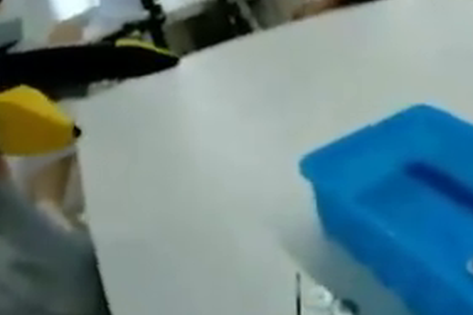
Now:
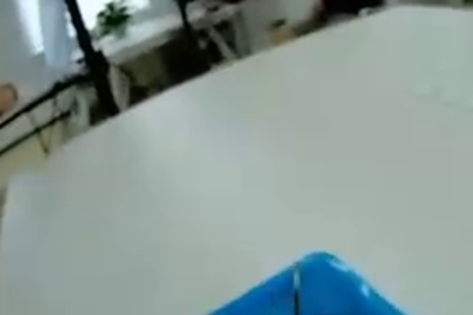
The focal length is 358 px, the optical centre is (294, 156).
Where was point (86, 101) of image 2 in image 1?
hidden
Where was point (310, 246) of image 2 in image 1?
hidden
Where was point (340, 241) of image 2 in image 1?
hidden
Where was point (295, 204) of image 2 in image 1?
[371, 110]
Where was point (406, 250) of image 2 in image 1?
hidden
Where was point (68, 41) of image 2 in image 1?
out of view
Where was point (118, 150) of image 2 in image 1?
[192, 81]
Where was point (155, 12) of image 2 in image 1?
out of view
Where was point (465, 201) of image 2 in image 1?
out of view
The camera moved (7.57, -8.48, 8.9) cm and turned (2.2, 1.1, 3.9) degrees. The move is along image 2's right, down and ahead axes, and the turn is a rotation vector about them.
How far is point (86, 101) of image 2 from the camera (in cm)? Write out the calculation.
In image 1: hidden, so can't triangulate
Depth by eye ≈ 184.8 cm
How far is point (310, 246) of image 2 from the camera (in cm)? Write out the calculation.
In image 1: hidden, so can't triangulate
Depth by eye ≈ 26.4 cm
